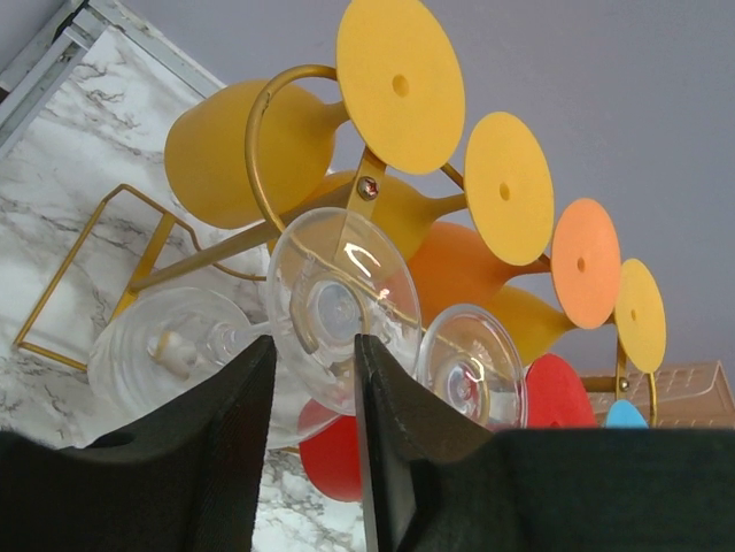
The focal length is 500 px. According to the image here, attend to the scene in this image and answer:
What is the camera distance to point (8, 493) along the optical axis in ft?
0.10

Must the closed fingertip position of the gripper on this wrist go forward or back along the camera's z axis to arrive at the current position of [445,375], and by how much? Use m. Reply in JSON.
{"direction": "forward", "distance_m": 0.054}

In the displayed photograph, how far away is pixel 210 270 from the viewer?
0.50 m

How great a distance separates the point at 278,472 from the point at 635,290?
14.68 inches

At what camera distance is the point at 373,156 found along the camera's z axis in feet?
0.66

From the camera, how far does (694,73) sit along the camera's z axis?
431 millimetres

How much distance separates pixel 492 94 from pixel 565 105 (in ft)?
0.23

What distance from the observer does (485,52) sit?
465mm

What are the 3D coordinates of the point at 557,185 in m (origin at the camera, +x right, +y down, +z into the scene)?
(0.216, -0.103, 0.582)

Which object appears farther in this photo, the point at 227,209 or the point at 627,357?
the point at 627,357

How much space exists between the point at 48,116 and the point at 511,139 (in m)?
0.40

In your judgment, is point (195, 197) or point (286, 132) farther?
point (195, 197)

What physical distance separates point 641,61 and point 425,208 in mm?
286

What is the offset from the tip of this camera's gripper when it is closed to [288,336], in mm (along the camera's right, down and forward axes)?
(-9, -2, 7)

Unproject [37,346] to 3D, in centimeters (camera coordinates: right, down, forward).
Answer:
(-24.3, 5.2, 34.8)

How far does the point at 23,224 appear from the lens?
1.288 ft

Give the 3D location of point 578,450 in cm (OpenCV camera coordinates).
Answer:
(1.4, 1.2, 3.4)

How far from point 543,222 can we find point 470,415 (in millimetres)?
114

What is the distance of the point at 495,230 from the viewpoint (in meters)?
0.24

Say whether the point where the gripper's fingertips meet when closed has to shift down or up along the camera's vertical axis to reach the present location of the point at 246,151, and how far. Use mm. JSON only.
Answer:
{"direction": "up", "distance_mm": 62}

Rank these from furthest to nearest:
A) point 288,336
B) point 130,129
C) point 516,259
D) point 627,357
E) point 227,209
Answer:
point 130,129 > point 627,357 > point 227,209 > point 516,259 > point 288,336

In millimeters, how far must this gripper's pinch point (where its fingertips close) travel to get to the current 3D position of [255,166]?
62

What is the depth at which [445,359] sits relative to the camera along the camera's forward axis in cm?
20.2

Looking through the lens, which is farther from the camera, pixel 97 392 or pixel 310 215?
pixel 97 392

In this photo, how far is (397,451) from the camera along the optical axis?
64 millimetres

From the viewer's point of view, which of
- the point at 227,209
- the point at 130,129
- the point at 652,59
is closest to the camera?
the point at 227,209

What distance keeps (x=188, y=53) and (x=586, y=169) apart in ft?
1.50
